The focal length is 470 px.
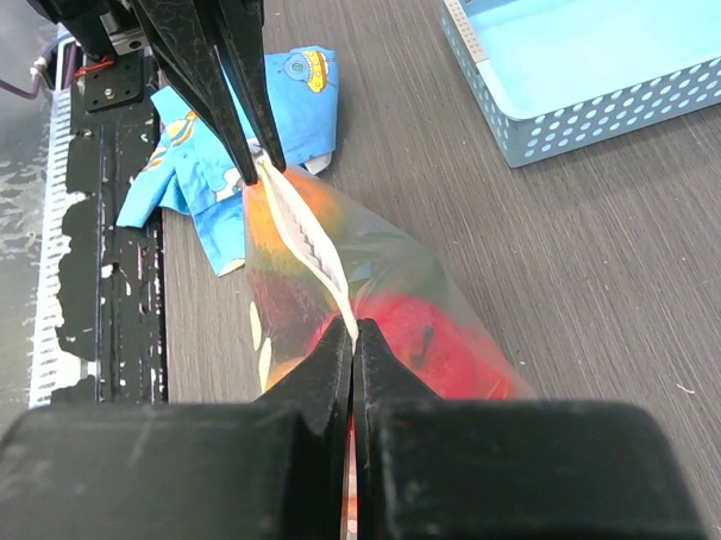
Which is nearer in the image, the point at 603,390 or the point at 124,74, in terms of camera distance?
the point at 603,390

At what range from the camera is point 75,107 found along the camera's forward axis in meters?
0.54

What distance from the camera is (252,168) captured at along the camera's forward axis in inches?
9.27

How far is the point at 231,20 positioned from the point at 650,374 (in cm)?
35.3

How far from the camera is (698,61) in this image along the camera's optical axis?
1.098ft

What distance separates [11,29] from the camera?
62.3 cm

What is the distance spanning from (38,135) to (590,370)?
62.3 cm

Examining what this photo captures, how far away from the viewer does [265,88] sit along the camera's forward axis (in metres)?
0.22

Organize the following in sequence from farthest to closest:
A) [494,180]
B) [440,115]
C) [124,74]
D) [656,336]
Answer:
1. [124,74]
2. [440,115]
3. [494,180]
4. [656,336]

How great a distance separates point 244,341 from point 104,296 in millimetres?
154

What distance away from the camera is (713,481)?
309mm

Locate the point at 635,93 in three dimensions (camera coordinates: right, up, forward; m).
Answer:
(0.207, 0.133, 0.348)

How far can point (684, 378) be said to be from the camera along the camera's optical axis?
1.095 ft

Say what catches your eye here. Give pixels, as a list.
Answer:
- white zip strip [303, 226]

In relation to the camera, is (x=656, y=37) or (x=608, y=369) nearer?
(x=608, y=369)

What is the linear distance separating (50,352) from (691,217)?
0.57m

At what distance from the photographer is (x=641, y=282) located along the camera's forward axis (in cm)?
36.4

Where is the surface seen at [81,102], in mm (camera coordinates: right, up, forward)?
(-328, 197, 545)
